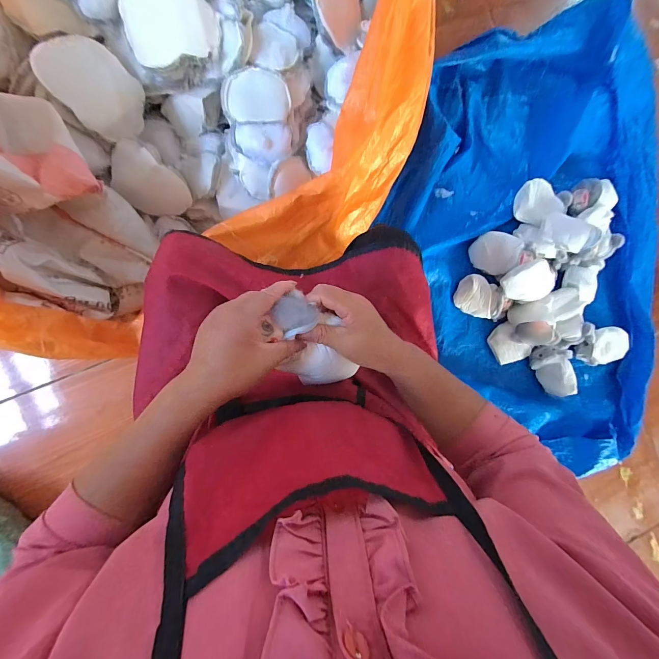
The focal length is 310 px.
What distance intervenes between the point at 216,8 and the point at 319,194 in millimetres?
415

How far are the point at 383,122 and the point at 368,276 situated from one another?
385 mm

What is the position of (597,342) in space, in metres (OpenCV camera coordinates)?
(0.810, 0.041, 0.937)

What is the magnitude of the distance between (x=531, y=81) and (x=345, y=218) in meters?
0.784

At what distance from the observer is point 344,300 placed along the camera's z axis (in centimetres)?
33.7

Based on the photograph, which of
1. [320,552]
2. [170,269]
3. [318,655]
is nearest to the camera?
[318,655]

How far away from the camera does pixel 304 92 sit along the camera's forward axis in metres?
0.677

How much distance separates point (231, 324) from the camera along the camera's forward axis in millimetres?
299

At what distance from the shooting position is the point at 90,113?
23.57 inches

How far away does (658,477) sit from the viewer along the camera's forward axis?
1028mm

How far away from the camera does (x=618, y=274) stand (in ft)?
3.172

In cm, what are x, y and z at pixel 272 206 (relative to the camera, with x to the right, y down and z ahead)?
(-11.2, -24.1, 60.5)

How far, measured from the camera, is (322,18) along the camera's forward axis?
596 millimetres

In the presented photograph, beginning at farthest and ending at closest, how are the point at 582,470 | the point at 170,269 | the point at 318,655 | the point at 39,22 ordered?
the point at 582,470, the point at 39,22, the point at 170,269, the point at 318,655

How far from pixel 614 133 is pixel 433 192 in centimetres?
60.5

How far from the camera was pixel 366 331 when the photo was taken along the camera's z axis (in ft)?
1.132

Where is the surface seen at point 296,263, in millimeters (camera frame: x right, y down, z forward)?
(-78, -156, 728)

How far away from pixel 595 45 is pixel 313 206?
1.026 metres

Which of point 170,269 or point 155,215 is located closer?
point 170,269

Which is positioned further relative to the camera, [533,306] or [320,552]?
[533,306]

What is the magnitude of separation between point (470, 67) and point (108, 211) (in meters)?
1.075

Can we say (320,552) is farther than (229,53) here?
No

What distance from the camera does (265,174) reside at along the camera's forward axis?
0.683 meters
